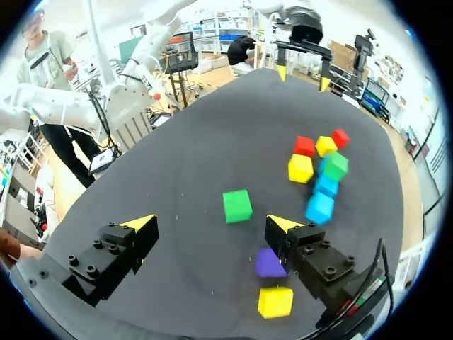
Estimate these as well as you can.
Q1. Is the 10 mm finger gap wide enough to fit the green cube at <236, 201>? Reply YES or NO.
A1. NO

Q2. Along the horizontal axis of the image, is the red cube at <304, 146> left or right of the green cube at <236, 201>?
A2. right

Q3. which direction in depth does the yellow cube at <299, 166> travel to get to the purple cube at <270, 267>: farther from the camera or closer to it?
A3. closer

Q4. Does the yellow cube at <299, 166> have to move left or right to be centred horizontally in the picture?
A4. left

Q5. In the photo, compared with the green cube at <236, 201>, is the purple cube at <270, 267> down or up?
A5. down

